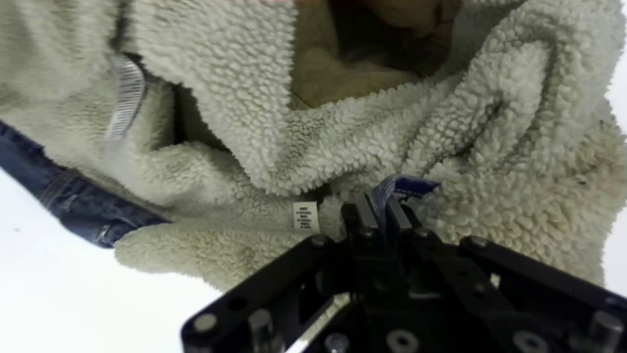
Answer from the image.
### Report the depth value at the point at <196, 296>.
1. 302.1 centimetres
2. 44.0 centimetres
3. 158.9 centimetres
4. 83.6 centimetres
2.

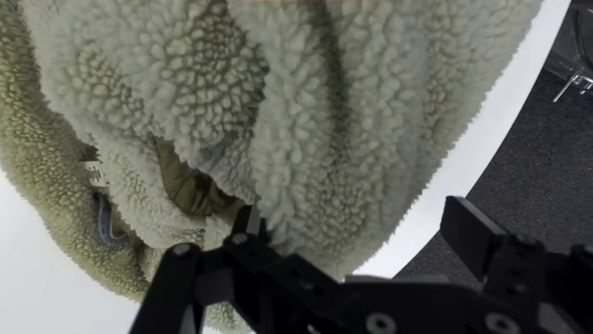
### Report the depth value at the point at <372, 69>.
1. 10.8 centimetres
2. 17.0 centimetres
1.

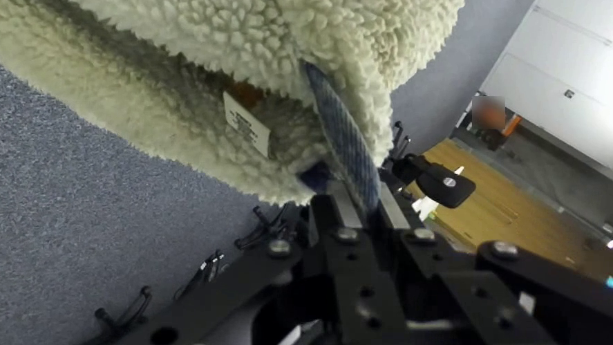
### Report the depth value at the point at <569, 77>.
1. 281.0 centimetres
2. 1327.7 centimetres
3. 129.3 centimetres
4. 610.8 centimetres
4.

